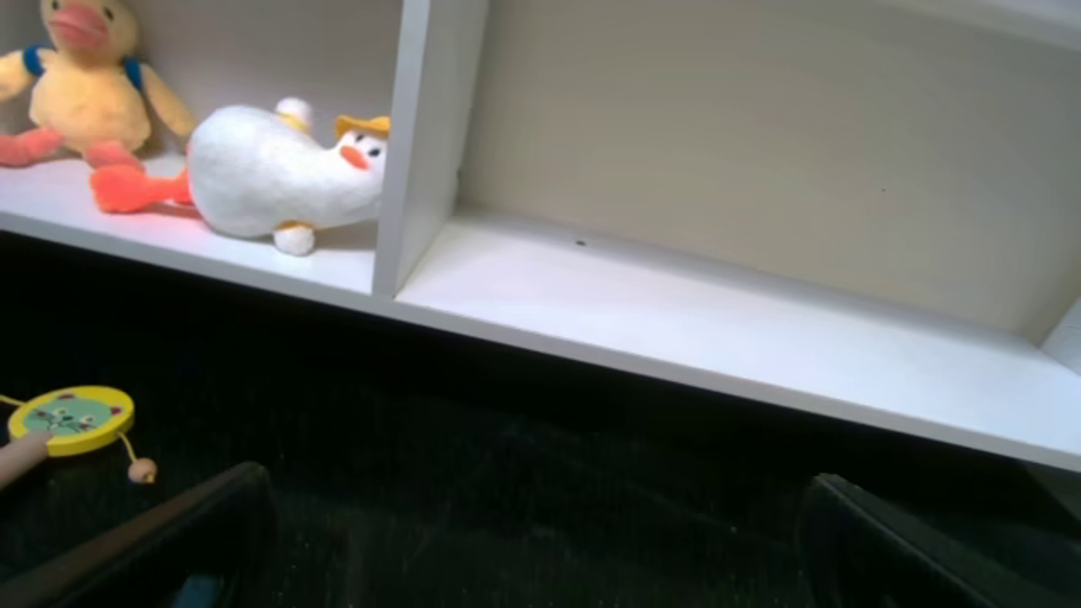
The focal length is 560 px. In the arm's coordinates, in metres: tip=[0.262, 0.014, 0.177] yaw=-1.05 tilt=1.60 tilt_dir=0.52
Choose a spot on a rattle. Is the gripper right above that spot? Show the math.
Rattle: at (70, 419)
Where the gripper would land: below the picture
Offset right in the picture ≈ -0.218 m
Offset up in the picture ≈ 0.148 m
Picture right, in the arm's axes = (cos(yaw), sin(yaw)) = (cos(-1.05), sin(-1.05)) = (0.498, -0.867)
Picture up, in the arm's axes = (-sin(yaw), cos(yaw)) = (0.867, 0.498)
Move = offset right × picture right + offset up × picture up = -0.218 × (0.498, -0.867) + 0.148 × (0.867, 0.498) = (0.020, 0.263) m
New position = tip + move = (0.262, 0.014) + (0.020, 0.263) = (0.282, 0.277) m
Distance to move = √(0.020² + 0.263²) = 0.264 m
Lined up (within 0.02 m)? 0.264 ≥ 0.02, so no
